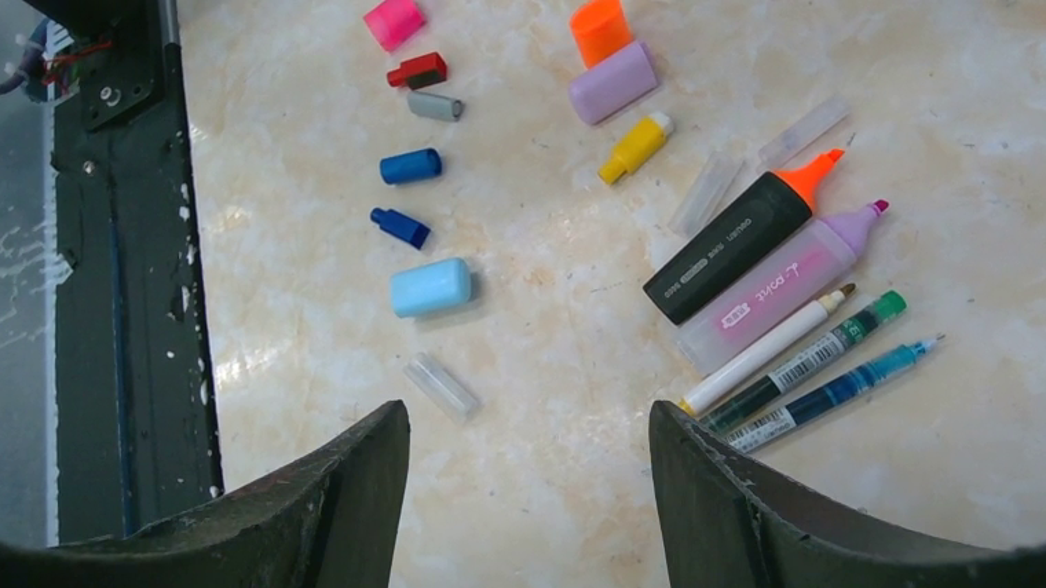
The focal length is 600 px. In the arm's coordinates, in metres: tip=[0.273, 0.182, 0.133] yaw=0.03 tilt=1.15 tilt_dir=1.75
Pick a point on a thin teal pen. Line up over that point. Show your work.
Thin teal pen: at (895, 361)
Where the gripper would land: (618, 448)
Gap right in the image ≈ 0.110 m
Gap up in the image ≈ 0.030 m
Image right, in the arm's axes = (cos(yaw), sin(yaw)) = (cos(0.03), sin(0.03)) = (1.000, 0.030)
Image up, in the arm's axes = (-sin(yaw), cos(yaw)) = (-0.030, 1.000)
Move = gap right * image right + gap up * image up = 0.110 * (1.000, 0.030) + 0.030 * (-0.030, 1.000) = (0.109, 0.033) m
New position = tip + move = (0.273, 0.182) + (0.109, 0.033) = (0.382, 0.215) m
Distance to move = sqrt(0.109^2 + 0.033^2) = 0.114 m
Lined up before moving (within 0.02 m)? 0.114 >= 0.02, so no
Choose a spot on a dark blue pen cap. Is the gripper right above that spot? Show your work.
Dark blue pen cap: at (413, 165)
Where the gripper would land: (618, 448)
Gap right in the image ≈ -0.104 m
Gap up in the image ≈ 0.149 m
Image right, in the arm's axes = (cos(yaw), sin(yaw)) = (cos(0.03), sin(0.03)) = (1.000, 0.030)
Image up, in the arm's axes = (-sin(yaw), cos(yaw)) = (-0.030, 1.000)
Move = gap right * image right + gap up * image up = -0.104 * (1.000, 0.030) + 0.149 * (-0.030, 1.000) = (-0.108, 0.146) m
New position = tip + move = (0.273, 0.182) + (-0.108, 0.146) = (0.165, 0.328) m
Distance to move = sqrt((-0.108)^2 + 0.146^2) = 0.182 m
Lined up (within 0.02 m)? 0.182 >= 0.02, so no
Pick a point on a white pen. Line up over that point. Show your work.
White pen: at (814, 313)
Where the gripper would land: (618, 448)
Gap right in the image ≈ 0.084 m
Gap up in the image ≈ 0.052 m
Image right, in the arm's axes = (cos(yaw), sin(yaw)) = (cos(0.03), sin(0.03)) = (1.000, 0.030)
Image up, in the arm's axes = (-sin(yaw), cos(yaw)) = (-0.030, 1.000)
Move = gap right * image right + gap up * image up = 0.084 * (1.000, 0.030) + 0.052 * (-0.030, 1.000) = (0.082, 0.055) m
New position = tip + move = (0.273, 0.182) + (0.082, 0.055) = (0.355, 0.237) m
Distance to move = sqrt(0.082^2 + 0.055^2) = 0.099 m
Lined up before moving (within 0.02 m)? 0.099 >= 0.02, so no
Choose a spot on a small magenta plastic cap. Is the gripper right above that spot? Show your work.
Small magenta plastic cap: at (388, 26)
Where the gripper would land: (618, 448)
Gap right in the image ≈ -0.128 m
Gap up in the image ≈ 0.245 m
Image right, in the arm's axes = (cos(yaw), sin(yaw)) = (cos(0.03), sin(0.03)) = (1.000, 0.030)
Image up, in the arm's axes = (-sin(yaw), cos(yaw)) = (-0.030, 1.000)
Move = gap right * image right + gap up * image up = -0.128 * (1.000, 0.030) + 0.245 * (-0.030, 1.000) = (-0.135, 0.241) m
New position = tip + move = (0.273, 0.182) + (-0.135, 0.241) = (0.138, 0.423) m
Distance to move = sqrt((-0.135)^2 + 0.241^2) = 0.276 m
Lined up (within 0.02 m)? 0.276 >= 0.02, so no
